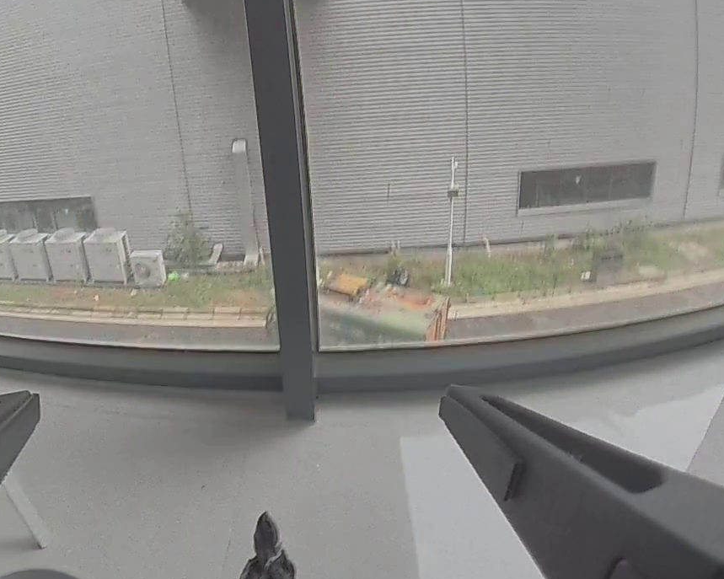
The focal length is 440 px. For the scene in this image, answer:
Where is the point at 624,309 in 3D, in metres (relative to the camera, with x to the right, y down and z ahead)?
(0.619, 0.070, 1.028)

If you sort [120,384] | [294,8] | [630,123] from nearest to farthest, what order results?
[294,8] → [630,123] → [120,384]

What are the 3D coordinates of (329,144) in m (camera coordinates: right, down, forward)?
(-0.055, -0.268, 0.798)

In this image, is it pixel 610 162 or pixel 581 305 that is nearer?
pixel 610 162

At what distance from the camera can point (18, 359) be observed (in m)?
0.94

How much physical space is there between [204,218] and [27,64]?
0.52 m

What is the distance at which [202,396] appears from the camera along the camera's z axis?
97.6 cm

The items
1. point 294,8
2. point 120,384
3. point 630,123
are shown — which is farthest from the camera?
point 120,384

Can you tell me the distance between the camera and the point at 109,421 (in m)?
0.87

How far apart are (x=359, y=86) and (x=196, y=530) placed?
834 mm

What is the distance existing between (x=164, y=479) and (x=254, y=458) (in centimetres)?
17.7

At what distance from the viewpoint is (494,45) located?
0.73 metres

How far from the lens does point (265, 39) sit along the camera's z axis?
0.57m

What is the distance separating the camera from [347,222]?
2.889 feet

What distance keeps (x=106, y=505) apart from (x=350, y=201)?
74.3 centimetres

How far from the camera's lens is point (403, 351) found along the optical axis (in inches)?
41.15

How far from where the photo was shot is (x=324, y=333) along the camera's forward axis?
1.01 m

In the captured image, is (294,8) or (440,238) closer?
(294,8)

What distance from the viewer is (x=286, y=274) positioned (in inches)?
29.84

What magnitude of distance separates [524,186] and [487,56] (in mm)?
262

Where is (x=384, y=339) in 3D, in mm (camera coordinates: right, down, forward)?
(52, 112, 1027)

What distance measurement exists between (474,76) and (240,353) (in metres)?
0.78

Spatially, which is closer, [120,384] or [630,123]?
[630,123]
